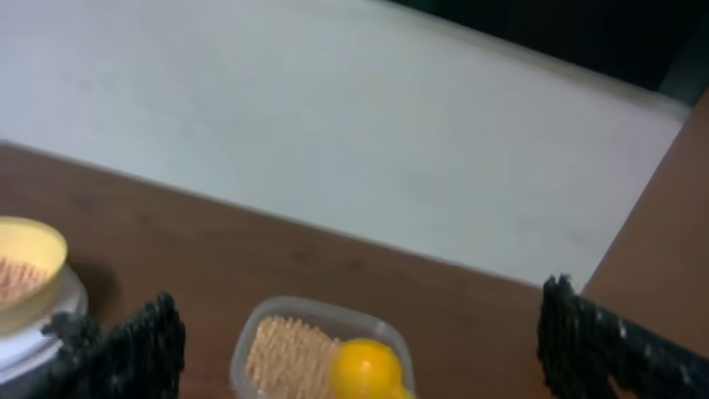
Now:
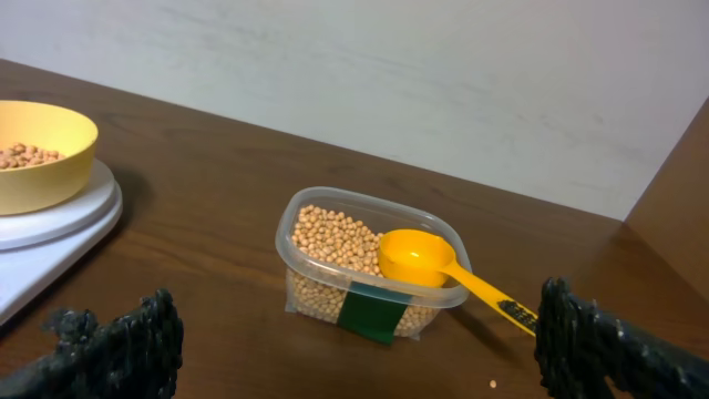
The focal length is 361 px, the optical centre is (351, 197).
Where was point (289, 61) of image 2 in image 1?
[264, 146]
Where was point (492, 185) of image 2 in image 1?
[456, 260]
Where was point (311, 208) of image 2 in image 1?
[270, 319]
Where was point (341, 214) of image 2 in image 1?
[299, 321]
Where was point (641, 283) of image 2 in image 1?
hidden
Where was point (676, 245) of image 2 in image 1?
hidden
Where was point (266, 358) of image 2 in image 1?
out of view
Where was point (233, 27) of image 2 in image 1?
[211, 115]
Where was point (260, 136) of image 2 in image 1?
[234, 215]
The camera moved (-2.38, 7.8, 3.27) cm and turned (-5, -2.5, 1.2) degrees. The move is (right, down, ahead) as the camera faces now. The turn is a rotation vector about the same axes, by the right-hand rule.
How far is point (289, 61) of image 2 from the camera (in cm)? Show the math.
In image 1: (264, 146)
Lens distortion: small
Corrected for the turn = (264, 146) rotated by (5, 2.5, -1.2) degrees = (278, 116)
Parallax in y = 116 - 61 = 55 px
Pixels from centre = 116 - 197 = -81 px
Depth = (focal length * move down - pixels from centre * move ahead) / parallax = (361 * 7.8 - (-81) * 3.27) / 55 = (2815.8 - (-264.87)) / 55 = 3080.67 / 55 = 56.0 cm
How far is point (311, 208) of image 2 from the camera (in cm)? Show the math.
In image 1: (270, 319)
Lens distortion: small
Corrected for the turn = (270, 319) rotated by (5, 2.5, -1.2) degrees = (290, 285)
Parallax in y = 285 - 208 = 77 px
Pixels from centre = 285 - 197 = 88 px
Depth = (focal length * move down - pixels from centre * move ahead) / parallax = (361 * 7.8 - 88 * 3.27) / 77 = (2815.8 - 287.76) / 77 = 2528.04 / 77 = 32.8 cm
